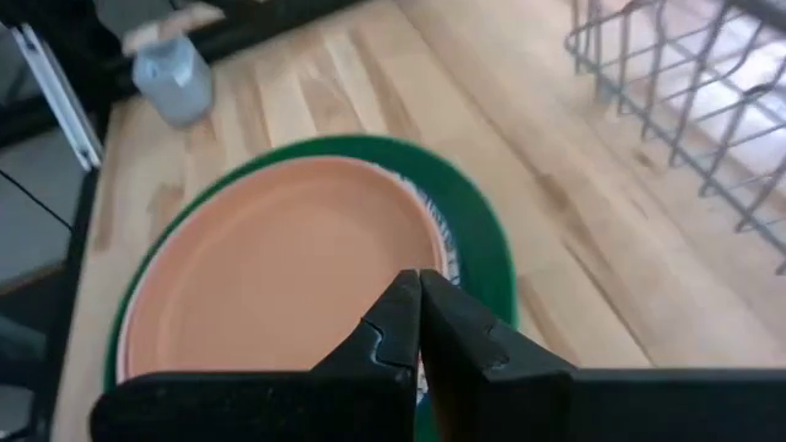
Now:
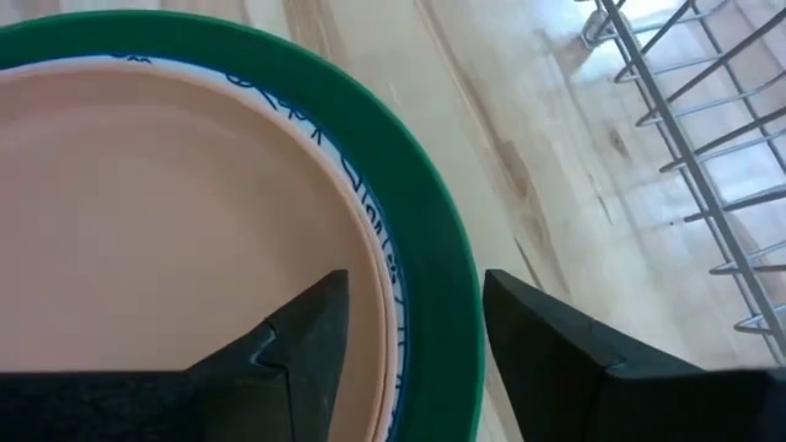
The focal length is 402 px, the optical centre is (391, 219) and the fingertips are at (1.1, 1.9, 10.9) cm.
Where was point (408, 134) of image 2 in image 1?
[466, 178]
